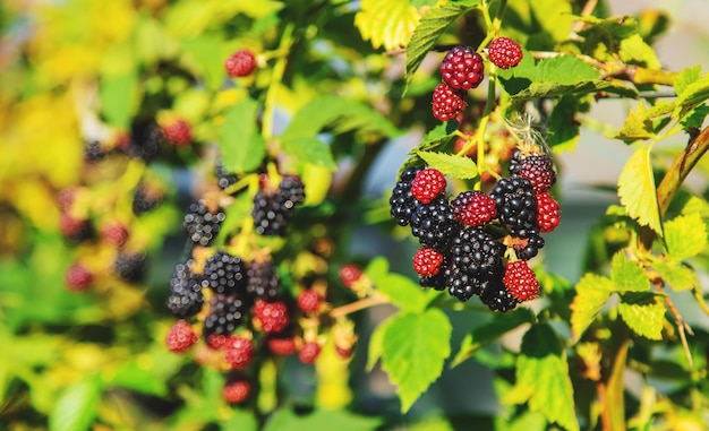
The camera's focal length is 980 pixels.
Guess the length of the blackberry at column 517, row 205.
24 millimeters
length the yellow-green leaf at column 416, row 352 please
48 millimeters
In the real world, how wide is the berry cluster at column 480, row 231?
60 millimeters
What's the actual width across the blackberry at column 517, row 205?
16 millimeters
Would you mind estimating how wide the yellow-green leaf at column 416, row 352 is?
29 millimeters
Which one is farther, camera-wise: the berry cluster at column 480, row 231 or the green leaf at column 336, row 119?
the green leaf
Tell me the distance between the camera and the yellow-green leaf at column 416, row 352.
448 millimeters
what is distance of the blackberry at column 517, row 205 to the camera
367 millimeters
